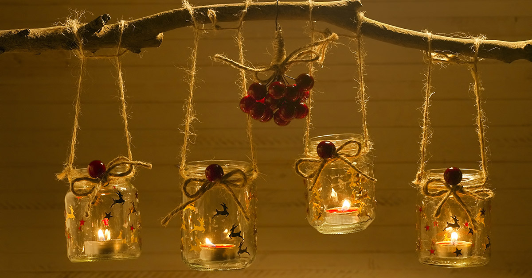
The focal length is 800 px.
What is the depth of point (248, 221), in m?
0.752
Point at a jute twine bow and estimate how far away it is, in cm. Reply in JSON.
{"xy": [283, 58], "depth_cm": 73.6}
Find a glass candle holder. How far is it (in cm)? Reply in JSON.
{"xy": [219, 222], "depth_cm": 75.2}
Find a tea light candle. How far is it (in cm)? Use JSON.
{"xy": [104, 244], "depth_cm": 76.1}
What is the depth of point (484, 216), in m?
0.775
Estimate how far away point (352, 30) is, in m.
0.744
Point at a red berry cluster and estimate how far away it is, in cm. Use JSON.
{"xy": [278, 100], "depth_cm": 72.8}
